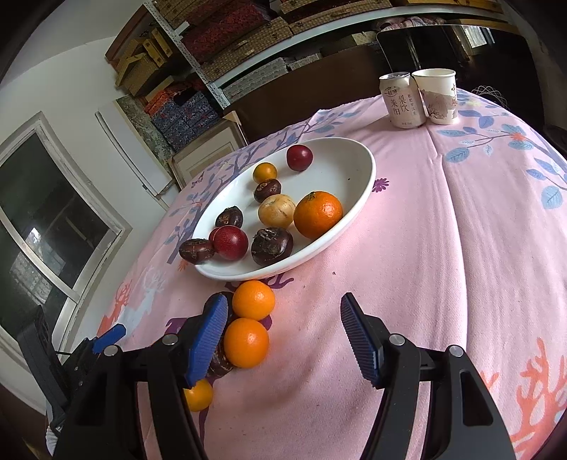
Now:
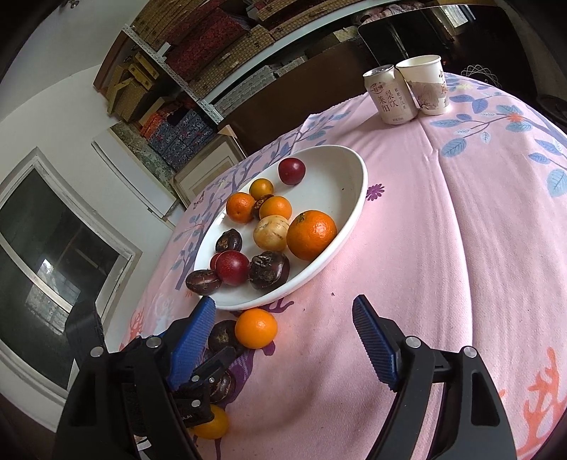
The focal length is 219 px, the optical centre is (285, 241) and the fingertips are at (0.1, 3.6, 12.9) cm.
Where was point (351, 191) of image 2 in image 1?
[358, 181]
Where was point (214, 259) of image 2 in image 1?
[213, 233]
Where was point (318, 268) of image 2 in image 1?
[320, 248]
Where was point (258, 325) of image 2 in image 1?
[255, 297]
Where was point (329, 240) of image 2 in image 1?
[335, 221]
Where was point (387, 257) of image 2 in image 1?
[388, 243]
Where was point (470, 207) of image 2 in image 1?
[468, 208]
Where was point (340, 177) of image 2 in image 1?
[348, 167]
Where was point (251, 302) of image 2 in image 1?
[250, 273]
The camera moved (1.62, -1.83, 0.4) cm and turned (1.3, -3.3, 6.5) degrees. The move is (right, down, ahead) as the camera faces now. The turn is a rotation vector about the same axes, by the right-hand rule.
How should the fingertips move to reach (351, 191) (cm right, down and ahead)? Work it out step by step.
Match in image 1: (358, 181)
Lens distortion: too large to triangulate
Depth: about 22.6 cm
Right of the camera: about 7.2 cm
Down from the camera: about -5.4 cm
From the fingertips = (right, down, depth) - fingertips = (7.2, -5.4, 22.6) - (0.1, 3.6, 12.9) = (7.1, -9.0, 9.7) cm
Is that point where the fingertips would close? no
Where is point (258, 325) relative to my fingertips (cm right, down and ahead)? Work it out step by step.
Match in image 1: (255, 297)
Lens distortion: too large to triangulate
Depth: about 16.9 cm
Right of the camera: about -2.2 cm
Down from the camera: about 6.9 cm
From the fingertips = (right, down, depth) - fingertips = (-2.2, 6.9, 16.9) - (0.1, 3.6, 12.9) = (-2.3, 3.3, 4.0) cm
Is that point where the fingertips would close? no
